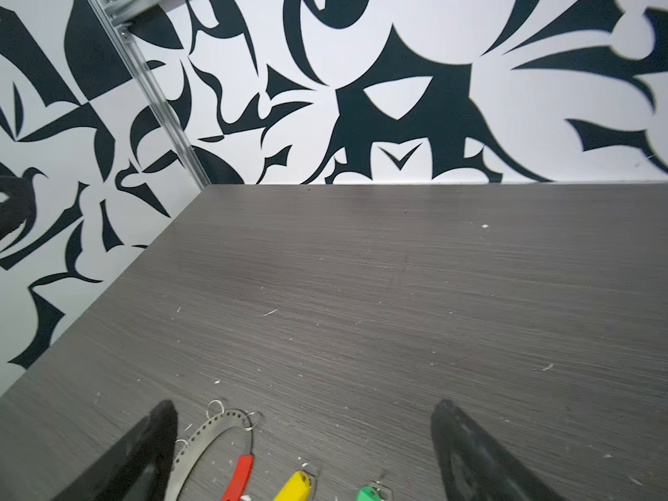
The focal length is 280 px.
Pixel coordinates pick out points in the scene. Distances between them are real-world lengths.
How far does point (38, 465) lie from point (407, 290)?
555 mm

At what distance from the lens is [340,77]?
533 mm

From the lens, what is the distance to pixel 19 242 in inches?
19.27

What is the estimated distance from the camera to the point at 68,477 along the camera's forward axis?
0.321m

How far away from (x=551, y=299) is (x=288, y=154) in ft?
1.857

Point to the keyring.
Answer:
(208,429)

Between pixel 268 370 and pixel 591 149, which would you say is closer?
pixel 268 370

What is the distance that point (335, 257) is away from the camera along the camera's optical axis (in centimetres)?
48.7

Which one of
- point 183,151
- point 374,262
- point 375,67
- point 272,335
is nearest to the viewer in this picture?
point 272,335

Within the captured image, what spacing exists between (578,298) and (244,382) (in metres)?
0.417

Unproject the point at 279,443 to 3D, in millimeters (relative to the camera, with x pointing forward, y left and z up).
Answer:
(306, 63, -202)

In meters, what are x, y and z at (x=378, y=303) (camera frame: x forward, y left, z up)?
(0.405, -0.060, -0.071)

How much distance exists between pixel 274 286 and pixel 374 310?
175mm

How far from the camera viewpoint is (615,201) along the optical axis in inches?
17.65

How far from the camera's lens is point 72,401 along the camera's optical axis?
1.299 ft

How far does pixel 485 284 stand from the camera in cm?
39.3

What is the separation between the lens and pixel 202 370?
1.274 ft

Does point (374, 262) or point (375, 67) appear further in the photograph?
point (375, 67)
